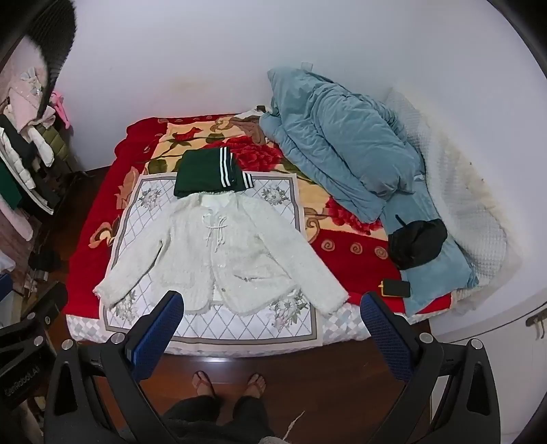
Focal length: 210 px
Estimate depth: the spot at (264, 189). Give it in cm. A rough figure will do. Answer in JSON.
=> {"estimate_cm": 98}
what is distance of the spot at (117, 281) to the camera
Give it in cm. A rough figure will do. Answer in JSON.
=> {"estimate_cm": 65}
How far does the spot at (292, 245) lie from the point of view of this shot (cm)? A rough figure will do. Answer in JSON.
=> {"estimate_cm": 80}
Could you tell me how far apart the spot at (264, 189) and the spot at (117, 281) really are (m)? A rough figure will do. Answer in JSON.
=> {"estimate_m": 0.77}
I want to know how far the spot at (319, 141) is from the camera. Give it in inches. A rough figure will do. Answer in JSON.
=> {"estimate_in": 38}
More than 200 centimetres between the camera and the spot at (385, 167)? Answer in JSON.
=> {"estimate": false}
